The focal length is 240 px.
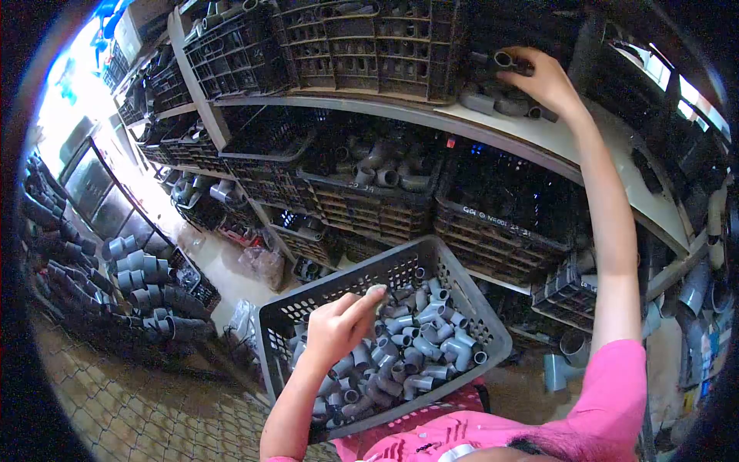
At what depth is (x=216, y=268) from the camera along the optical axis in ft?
4.30

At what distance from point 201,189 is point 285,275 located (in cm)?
63.0

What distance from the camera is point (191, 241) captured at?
135.4 cm

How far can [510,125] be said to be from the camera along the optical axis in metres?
0.29

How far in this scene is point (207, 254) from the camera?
135.2 centimetres

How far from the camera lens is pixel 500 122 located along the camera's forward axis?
0.29 metres

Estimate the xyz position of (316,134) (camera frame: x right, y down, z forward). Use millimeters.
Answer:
(-179, -279, 586)

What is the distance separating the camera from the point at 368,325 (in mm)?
322

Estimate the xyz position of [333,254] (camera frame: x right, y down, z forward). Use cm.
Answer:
(-20.3, 7.0, 96.8)

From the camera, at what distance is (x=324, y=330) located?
293mm

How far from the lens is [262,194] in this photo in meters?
0.67

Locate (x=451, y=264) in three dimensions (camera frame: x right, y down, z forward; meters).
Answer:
(0.148, 0.058, 0.489)

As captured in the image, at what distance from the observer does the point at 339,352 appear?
299 mm

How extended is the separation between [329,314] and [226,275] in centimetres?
137.1
